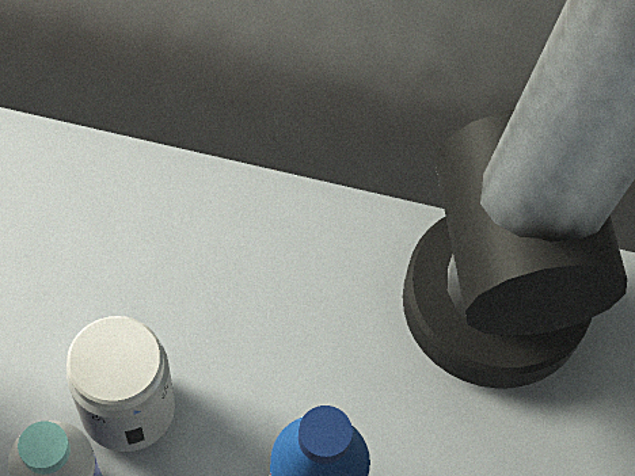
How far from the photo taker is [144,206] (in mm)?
945

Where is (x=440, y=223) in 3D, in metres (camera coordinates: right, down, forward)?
(0.092, -0.011, 0.912)

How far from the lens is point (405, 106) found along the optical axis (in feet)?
3.289

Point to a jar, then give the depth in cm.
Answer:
(121,383), 77.5 cm

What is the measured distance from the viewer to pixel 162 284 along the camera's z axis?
915mm

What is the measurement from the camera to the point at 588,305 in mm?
797

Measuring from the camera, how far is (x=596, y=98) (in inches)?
24.47

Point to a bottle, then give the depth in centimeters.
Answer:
(57, 475), 74.9 centimeters

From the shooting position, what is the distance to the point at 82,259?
0.921m

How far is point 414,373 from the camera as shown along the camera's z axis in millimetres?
891

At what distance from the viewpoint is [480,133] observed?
31.05 inches
